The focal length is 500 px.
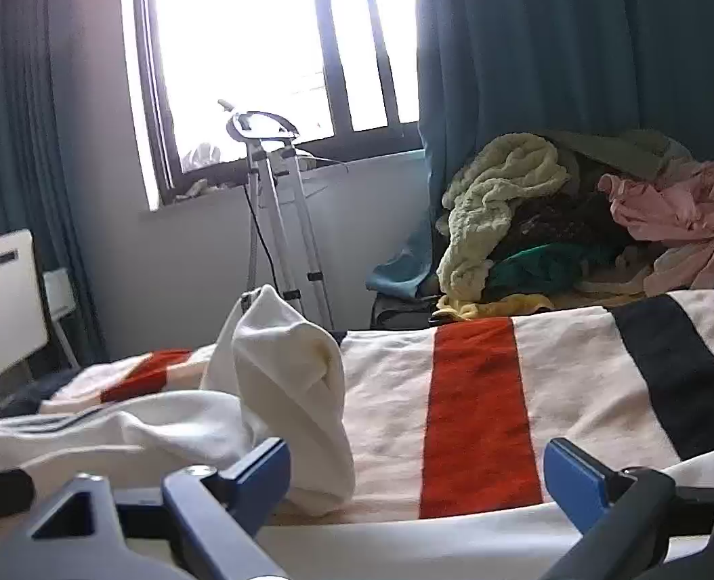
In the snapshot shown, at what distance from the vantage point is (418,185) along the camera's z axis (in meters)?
1.640

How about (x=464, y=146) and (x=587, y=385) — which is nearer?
(x=587, y=385)

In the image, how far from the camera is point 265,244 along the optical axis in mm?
1700

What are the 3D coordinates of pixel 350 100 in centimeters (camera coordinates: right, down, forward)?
(-3.7, -69.6, 175.4)

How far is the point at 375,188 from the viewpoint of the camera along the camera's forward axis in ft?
5.468

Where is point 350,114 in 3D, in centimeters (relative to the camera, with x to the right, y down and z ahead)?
(-3.5, -64.2, 176.3)

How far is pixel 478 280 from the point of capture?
1.219 meters

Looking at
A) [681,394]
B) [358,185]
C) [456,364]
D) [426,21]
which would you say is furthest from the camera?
[358,185]

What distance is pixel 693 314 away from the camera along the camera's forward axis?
1.545 ft

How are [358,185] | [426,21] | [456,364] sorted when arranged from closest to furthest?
1. [456,364]
2. [426,21]
3. [358,185]

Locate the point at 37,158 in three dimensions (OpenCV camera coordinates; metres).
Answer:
(-1.334, -0.562, 1.723)

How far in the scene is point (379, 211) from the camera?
1.672 m

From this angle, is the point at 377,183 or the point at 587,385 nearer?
the point at 587,385

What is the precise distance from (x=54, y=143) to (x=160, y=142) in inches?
19.24

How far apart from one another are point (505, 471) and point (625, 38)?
5.013 feet

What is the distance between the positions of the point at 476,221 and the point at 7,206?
1891 mm

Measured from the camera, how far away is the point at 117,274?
1906 mm

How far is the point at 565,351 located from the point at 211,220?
1.557 m

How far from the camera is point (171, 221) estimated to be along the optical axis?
1835mm

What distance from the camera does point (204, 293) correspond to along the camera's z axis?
6.045 feet

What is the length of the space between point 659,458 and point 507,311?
848mm

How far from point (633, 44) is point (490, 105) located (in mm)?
542

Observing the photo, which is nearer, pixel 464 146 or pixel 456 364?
pixel 456 364
